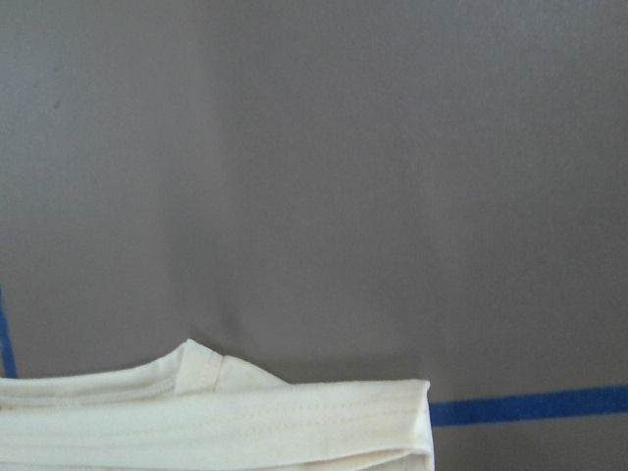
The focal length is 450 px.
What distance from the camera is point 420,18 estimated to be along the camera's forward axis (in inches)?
7.19

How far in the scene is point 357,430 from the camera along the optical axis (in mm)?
183

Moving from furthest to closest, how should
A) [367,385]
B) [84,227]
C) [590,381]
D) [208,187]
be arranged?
[84,227]
[208,187]
[367,385]
[590,381]

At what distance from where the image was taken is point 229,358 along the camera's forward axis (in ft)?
0.689

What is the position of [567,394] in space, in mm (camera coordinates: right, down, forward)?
(92, 59, 166)

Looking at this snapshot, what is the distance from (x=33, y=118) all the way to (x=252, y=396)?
201mm

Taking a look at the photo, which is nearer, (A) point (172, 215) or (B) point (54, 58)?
(A) point (172, 215)

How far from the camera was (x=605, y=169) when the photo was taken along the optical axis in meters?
0.161

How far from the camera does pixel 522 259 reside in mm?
171

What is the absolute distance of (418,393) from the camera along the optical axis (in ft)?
0.593

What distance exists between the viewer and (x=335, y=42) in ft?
0.641

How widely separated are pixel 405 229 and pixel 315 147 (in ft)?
0.175

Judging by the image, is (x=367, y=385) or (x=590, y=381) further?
(x=367, y=385)

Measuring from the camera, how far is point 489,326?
0.574ft

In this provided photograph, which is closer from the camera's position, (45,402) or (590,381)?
(590,381)

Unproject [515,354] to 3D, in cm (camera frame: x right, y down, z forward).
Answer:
(7.6, 4.6, 17.2)

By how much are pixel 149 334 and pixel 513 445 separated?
173 millimetres

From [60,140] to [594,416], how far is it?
28.3 centimetres

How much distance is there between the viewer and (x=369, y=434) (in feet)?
0.595

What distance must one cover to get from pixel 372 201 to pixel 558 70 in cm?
8.4

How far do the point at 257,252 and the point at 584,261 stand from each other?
5.20 inches

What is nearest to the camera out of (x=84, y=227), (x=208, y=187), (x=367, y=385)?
(x=367, y=385)

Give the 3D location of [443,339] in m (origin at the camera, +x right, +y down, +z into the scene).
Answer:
(0.051, 0.042, 0.181)
